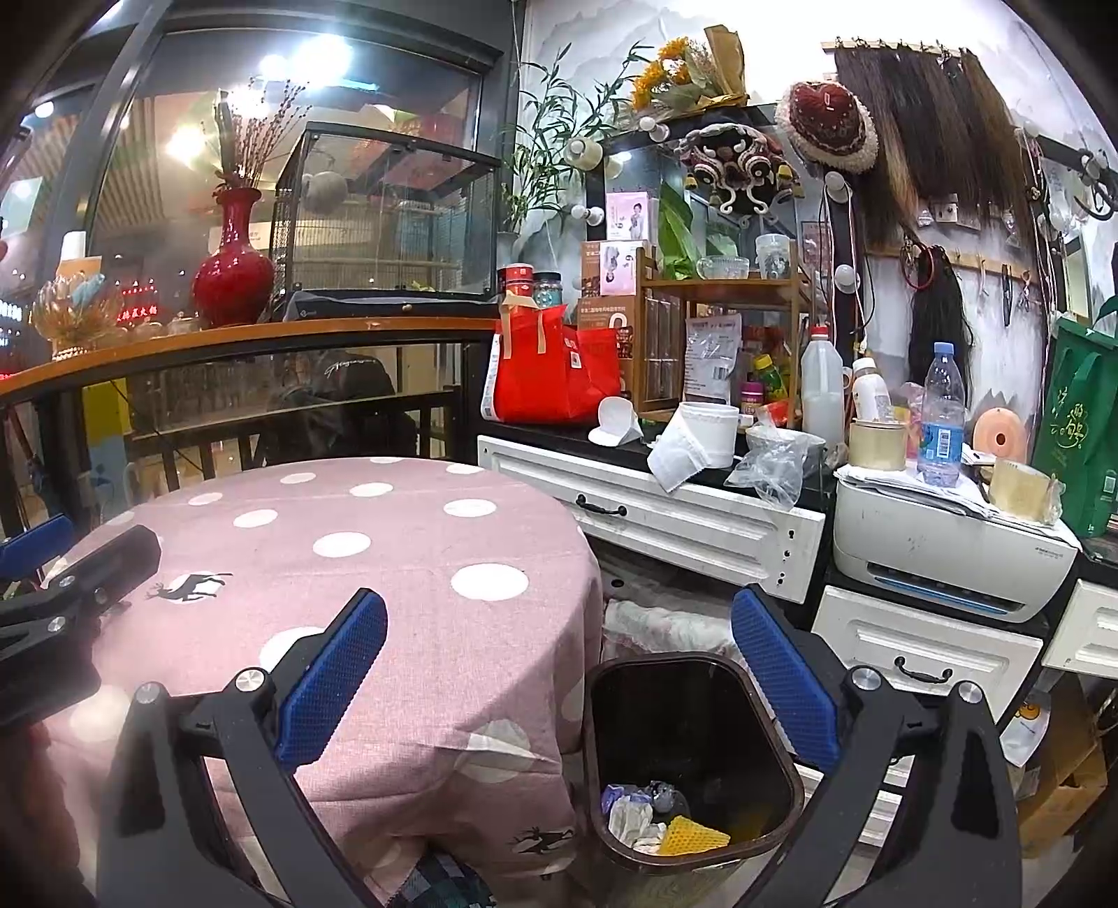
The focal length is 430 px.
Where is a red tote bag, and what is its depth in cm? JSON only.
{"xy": [549, 370], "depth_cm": 89.7}
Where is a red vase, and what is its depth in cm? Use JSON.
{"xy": [235, 279], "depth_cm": 72.9}
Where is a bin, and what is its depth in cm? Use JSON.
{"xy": [685, 720], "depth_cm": 52.8}
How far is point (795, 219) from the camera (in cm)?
78.7
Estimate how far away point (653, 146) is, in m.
0.94
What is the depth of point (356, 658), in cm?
9.0
